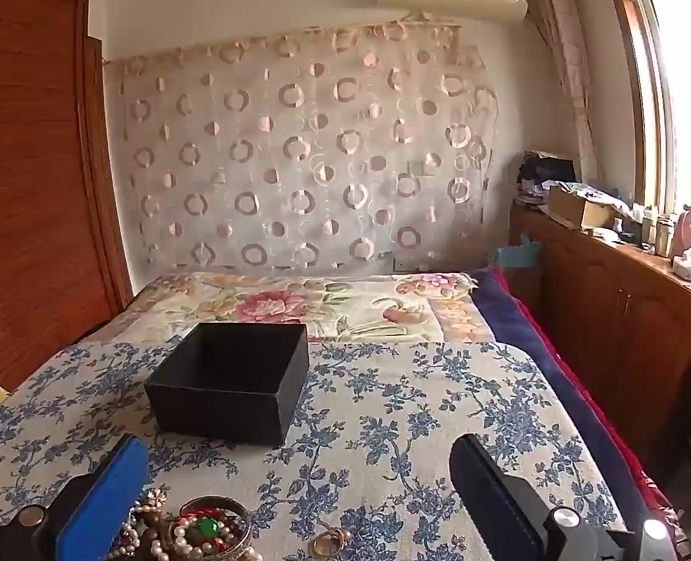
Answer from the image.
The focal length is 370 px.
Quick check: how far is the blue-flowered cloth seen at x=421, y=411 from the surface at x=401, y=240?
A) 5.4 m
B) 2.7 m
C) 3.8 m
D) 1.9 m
D
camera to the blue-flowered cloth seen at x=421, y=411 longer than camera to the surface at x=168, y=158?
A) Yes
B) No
B
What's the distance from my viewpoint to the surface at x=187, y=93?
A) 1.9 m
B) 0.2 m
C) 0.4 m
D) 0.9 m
A
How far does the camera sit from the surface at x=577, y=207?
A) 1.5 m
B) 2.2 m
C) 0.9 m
A
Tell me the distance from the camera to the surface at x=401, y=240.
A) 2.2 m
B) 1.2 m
A
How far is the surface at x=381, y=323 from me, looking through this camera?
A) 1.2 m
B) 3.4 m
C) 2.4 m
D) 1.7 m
A
